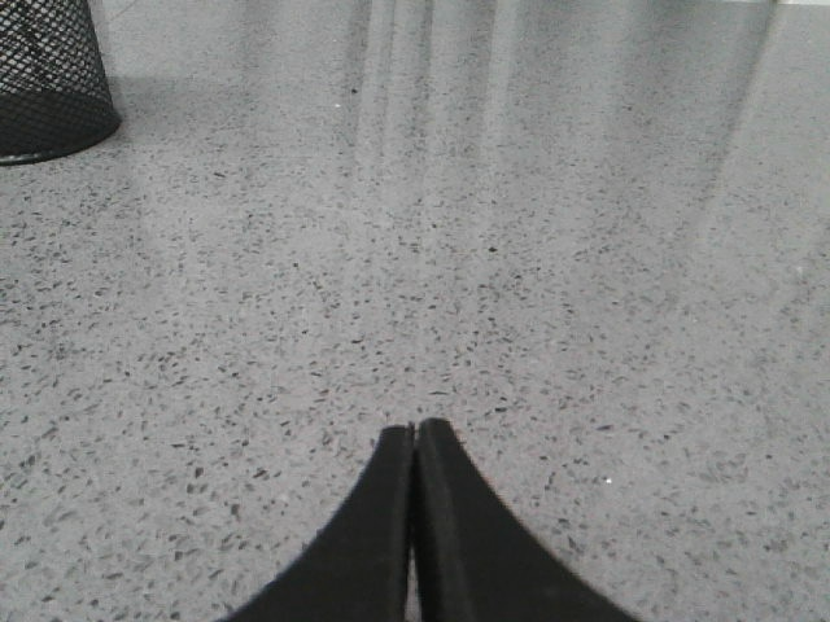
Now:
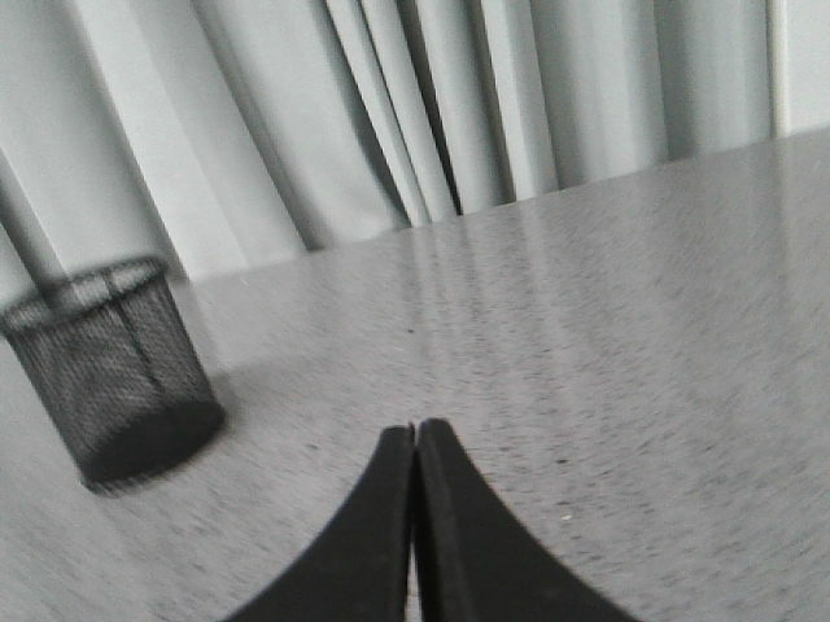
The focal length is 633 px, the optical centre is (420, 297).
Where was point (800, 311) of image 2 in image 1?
[764, 168]
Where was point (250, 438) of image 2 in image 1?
[148, 150]
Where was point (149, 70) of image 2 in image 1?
out of view
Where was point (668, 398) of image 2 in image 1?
[615, 215]
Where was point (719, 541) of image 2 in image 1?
[635, 348]
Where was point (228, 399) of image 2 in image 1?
[127, 105]
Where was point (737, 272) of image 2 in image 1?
[710, 119]
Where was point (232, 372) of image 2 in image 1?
[135, 79]
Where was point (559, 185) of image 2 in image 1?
out of view
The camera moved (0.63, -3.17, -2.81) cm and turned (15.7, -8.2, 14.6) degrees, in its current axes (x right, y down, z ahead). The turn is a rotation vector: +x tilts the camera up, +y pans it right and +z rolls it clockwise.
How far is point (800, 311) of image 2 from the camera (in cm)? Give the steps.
Match in image 1: (764, 168)
Lens distortion: small
With the camera's turn undone = (764, 168) rotated by (-15.7, 8.2, -14.6) degrees = (850, 240)
Shift in y = 240 − 311 = -71 px
Pixels from centre = 240 − 297 = -57 px
Depth = (focal length × move down − pixels from centre × move ahead) / shift = (633 × (-3.17) − (-57) × (-2.81)) / (-71) = (-2006.61 − 160.17) / (-71) = -2166.78 / (-71) = 30.5 cm
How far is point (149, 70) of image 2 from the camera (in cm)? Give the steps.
Match in image 1: out of view, so can't triangulate
Depth by eye ≈ 58.3 cm
